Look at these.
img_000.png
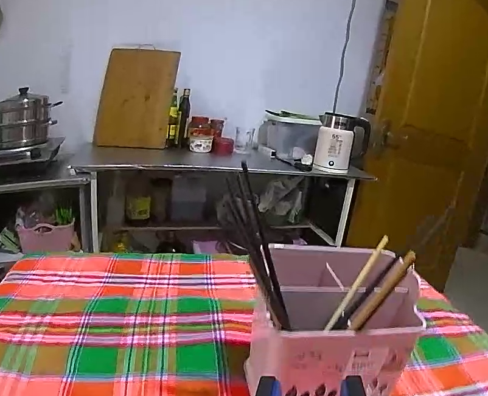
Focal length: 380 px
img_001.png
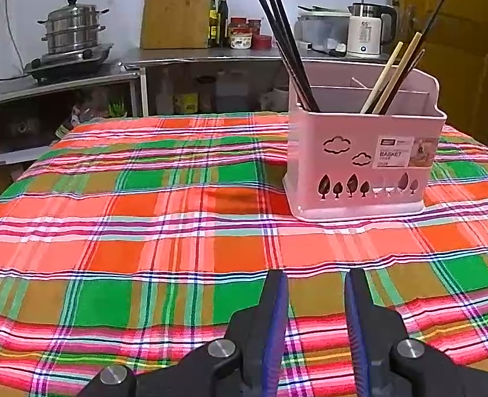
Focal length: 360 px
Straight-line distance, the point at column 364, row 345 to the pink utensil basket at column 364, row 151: 0.3 m.
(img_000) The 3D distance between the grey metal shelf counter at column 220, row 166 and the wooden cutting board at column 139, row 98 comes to 0.6 m.
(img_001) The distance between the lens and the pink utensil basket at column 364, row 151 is 0.3 m.
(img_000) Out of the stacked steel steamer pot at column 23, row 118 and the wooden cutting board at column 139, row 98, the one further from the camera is the wooden cutting board.
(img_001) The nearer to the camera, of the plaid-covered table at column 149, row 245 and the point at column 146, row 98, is the plaid-covered table at column 149, row 245.
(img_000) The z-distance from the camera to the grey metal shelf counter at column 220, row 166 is 1.4 m.
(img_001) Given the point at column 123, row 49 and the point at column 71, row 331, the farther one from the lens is the point at column 123, row 49.
